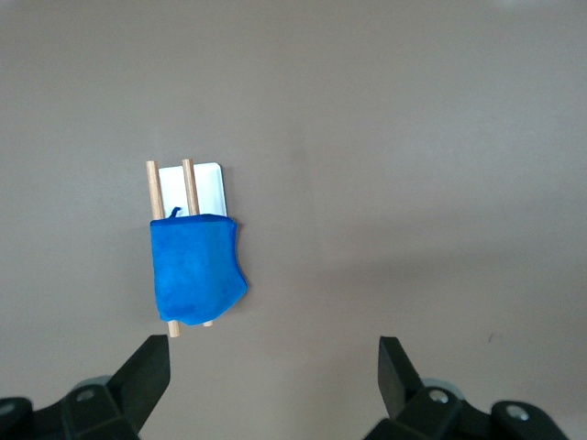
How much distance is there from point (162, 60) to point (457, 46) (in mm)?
500

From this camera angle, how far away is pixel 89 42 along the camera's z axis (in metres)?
0.577

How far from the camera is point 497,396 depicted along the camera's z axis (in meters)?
0.651

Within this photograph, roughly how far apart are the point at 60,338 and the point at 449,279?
2.254ft

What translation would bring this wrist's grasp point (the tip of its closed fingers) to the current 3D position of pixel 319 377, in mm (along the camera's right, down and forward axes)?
(52, 211, 467)

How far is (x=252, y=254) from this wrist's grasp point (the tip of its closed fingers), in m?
0.453

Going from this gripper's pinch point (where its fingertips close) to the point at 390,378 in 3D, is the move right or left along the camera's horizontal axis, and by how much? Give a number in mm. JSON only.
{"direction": "right", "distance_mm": 45}

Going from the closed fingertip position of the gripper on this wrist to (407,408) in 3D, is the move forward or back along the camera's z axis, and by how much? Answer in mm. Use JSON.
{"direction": "back", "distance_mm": 61}

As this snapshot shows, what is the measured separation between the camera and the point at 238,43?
589 millimetres

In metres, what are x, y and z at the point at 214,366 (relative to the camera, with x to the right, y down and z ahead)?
(-0.144, 0.250, 0.621)

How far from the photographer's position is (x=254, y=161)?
603 millimetres

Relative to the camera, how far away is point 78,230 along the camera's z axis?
1.951 feet

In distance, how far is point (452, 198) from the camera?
0.623 meters

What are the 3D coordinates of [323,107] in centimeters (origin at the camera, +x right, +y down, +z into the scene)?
(4.6, -19.7, 60.2)

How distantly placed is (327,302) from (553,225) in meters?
0.431

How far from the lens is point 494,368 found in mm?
647

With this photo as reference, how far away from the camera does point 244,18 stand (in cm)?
58.7

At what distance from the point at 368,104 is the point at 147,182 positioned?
1.304 feet

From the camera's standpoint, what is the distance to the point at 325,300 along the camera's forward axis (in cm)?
62.3

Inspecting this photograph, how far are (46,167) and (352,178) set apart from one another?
513 millimetres

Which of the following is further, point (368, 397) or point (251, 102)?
point (368, 397)

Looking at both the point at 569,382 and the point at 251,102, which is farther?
the point at 569,382

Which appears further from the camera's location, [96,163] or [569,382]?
[569,382]

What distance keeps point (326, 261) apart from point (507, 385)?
1.350ft

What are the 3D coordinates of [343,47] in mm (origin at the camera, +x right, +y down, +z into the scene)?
(80, -299, 598)
